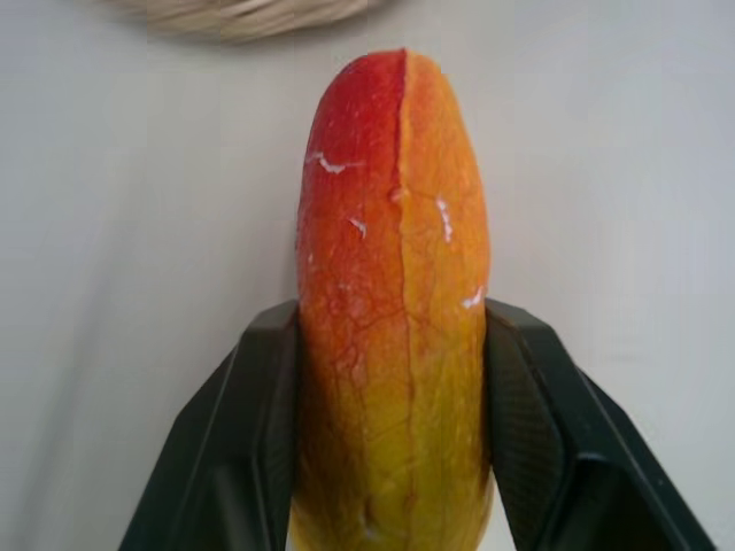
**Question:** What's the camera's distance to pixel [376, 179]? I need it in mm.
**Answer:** Close to 71 mm.

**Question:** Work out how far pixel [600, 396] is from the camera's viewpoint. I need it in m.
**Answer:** I'd estimate 0.061 m.

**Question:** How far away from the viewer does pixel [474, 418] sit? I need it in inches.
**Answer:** 2.8 in, roughly.

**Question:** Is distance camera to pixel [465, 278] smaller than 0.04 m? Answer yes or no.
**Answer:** no

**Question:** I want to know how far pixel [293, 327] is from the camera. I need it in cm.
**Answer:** Maybe 7.3 cm.

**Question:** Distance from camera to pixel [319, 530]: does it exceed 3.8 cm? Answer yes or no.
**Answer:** yes

